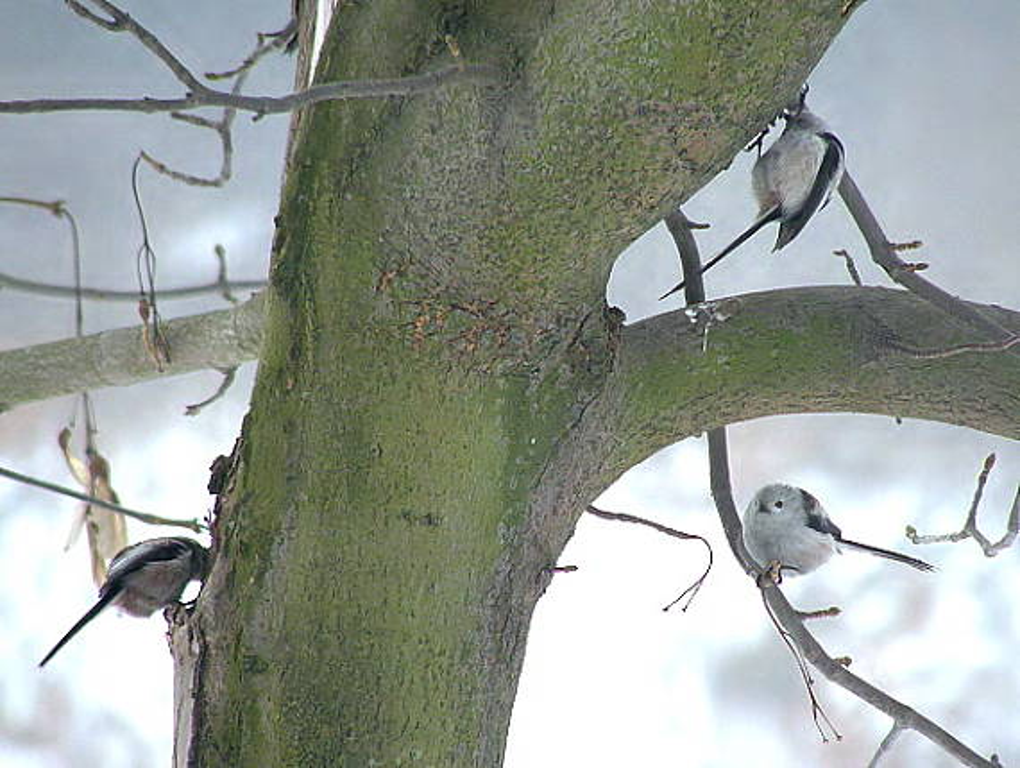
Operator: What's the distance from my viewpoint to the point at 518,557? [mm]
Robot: 770 mm
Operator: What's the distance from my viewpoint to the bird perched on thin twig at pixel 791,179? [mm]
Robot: 881 mm
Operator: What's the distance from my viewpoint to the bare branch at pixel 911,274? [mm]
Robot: 816 mm
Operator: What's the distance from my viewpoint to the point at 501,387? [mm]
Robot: 762 mm
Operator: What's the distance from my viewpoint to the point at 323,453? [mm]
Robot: 742 mm
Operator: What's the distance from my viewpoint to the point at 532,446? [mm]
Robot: 767 mm
